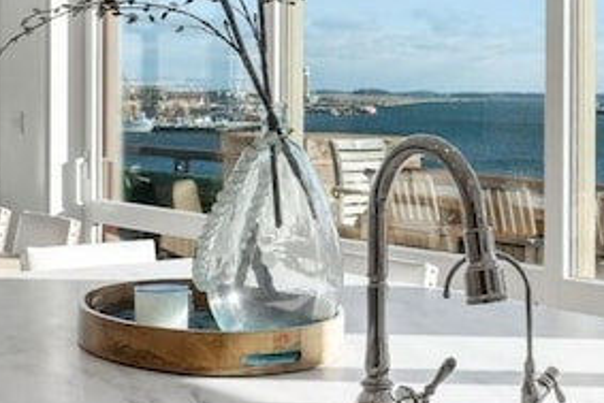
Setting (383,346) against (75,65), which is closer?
(383,346)

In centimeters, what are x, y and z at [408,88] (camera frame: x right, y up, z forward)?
(43, 46, 536)

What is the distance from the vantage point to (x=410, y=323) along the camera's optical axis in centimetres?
251

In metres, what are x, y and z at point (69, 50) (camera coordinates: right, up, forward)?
(-1.28, 0.84, 7.54)

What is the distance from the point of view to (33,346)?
7.47 ft

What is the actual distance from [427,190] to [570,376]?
131 inches

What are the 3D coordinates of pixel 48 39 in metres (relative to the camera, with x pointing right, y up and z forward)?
(-1.39, 0.89, 7.50)

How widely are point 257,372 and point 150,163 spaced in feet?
16.8

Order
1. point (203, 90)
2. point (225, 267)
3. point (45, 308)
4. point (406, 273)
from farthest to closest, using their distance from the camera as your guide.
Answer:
point (203, 90)
point (406, 273)
point (45, 308)
point (225, 267)

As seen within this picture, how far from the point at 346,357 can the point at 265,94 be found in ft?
1.46

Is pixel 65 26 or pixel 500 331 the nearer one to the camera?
pixel 500 331

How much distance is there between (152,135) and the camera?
7.06 metres

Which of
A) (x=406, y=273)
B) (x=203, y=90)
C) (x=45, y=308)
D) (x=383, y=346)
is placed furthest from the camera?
(x=203, y=90)

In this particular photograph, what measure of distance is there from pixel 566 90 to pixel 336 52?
1.44 metres

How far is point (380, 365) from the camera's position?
158cm

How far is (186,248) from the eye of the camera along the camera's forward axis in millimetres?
6896

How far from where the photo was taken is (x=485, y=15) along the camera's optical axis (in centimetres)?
495

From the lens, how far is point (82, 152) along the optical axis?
24.7 ft

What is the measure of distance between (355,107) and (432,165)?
599 millimetres

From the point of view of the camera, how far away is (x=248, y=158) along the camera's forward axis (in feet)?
6.98

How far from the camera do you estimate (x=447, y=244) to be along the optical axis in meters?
5.25

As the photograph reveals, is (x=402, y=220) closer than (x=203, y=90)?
Yes

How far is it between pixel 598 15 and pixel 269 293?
2.69m
